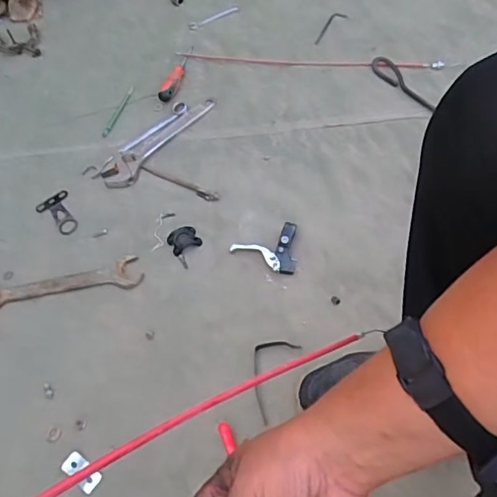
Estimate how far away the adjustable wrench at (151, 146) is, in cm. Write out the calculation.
Opposite edges: (107, 187), (210, 99)
Physical size across the line of sight ≈ 26.7 cm
Size in pixels = √((210 − 107)² + (187 − 99)²) = 135 px
Focal length ≈ 510 px
Depth = focal length × physical size ÷ size in pixels = 510 × 26.7 ÷ 135 = 100.9 cm
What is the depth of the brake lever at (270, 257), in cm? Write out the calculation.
Opposite edges: (229, 248), (291, 248)
Physical size across the line of sight ≈ 9.8 cm
Size in pixels = 291 − 229 = 62 px
Depth = focal length × physical size ÷ size in pixels = 510 × 9.8 ÷ 62 = 80.6 cm
